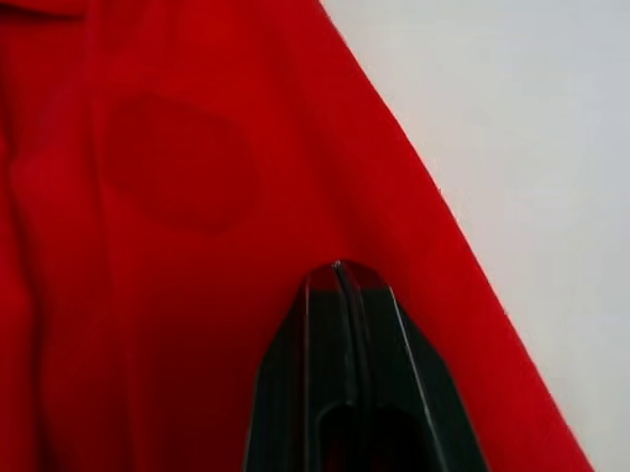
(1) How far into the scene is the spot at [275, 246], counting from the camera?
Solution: Approximately 9.8 centimeters
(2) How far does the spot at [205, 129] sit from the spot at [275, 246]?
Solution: Approximately 4.2 centimeters
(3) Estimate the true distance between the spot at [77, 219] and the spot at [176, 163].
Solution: Approximately 2.8 centimeters
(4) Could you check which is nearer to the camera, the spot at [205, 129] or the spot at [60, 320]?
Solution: The spot at [60, 320]
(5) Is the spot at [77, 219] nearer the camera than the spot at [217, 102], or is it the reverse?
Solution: The spot at [77, 219]
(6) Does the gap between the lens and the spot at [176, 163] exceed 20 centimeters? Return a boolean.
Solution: False
